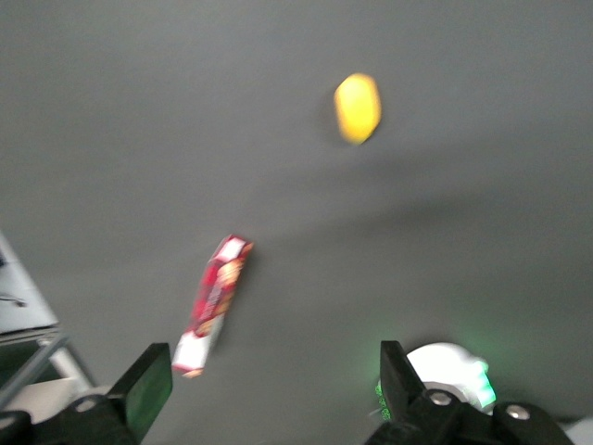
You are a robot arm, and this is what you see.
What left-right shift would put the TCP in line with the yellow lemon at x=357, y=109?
Relative to the jaws, the side-to-side position of the yellow lemon at x=357, y=109 is 8.1 cm right.
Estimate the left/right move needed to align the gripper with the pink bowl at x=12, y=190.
I don't see any pink bowl in this image.
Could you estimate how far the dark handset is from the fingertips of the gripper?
I can't see the dark handset here.
